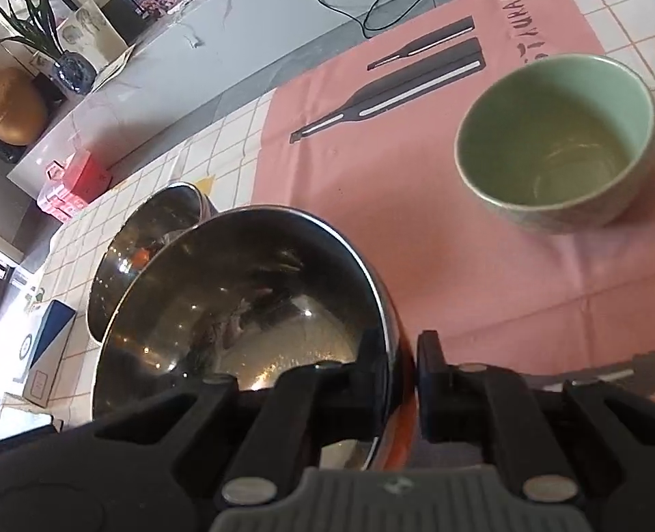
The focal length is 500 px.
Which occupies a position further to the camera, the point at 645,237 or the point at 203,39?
the point at 203,39

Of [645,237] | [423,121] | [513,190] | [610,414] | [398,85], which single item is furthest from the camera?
[398,85]

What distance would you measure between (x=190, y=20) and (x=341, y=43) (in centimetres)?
49.1

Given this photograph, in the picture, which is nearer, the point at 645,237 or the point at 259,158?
the point at 645,237

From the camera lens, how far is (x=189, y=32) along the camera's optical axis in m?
1.446

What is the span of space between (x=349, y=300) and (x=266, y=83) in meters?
1.431

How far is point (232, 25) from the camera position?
1.416m

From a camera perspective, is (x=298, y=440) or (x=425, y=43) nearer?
(x=298, y=440)

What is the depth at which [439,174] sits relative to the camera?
305 mm

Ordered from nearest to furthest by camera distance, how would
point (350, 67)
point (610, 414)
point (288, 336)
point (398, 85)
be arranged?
point (610, 414) → point (288, 336) → point (398, 85) → point (350, 67)

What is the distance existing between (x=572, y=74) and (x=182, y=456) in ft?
0.801

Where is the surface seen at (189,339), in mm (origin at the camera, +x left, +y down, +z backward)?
(53, 28, -191)

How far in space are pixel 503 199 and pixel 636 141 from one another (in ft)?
0.237

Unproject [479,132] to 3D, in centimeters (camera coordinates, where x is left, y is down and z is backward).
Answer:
(-7.4, -6.6, -24.0)

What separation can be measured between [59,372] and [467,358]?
442mm

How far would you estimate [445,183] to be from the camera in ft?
0.978

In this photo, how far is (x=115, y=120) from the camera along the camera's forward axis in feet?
5.744

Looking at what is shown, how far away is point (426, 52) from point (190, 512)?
39.2 cm

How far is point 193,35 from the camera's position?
1.455 meters

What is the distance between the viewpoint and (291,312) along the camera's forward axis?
0.610 ft

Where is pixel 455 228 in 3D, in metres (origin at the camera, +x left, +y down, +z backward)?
(-0.070, -0.021, -0.277)

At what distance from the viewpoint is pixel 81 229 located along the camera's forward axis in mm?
638

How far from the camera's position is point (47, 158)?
1.936 meters
